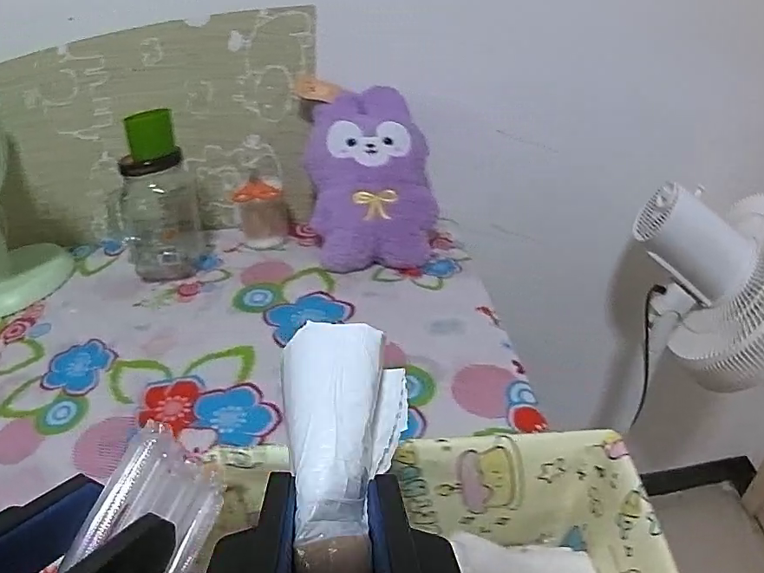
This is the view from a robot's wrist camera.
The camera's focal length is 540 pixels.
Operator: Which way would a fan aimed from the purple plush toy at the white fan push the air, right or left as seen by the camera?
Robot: right
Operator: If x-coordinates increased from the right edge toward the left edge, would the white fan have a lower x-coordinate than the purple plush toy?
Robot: yes
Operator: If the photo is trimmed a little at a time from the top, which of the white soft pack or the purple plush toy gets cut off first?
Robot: the purple plush toy
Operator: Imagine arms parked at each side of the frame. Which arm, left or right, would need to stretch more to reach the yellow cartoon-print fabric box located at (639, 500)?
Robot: left
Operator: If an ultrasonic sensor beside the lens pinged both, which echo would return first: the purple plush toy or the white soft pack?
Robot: the white soft pack
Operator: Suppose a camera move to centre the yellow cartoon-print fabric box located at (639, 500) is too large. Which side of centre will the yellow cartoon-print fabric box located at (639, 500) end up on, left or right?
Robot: left
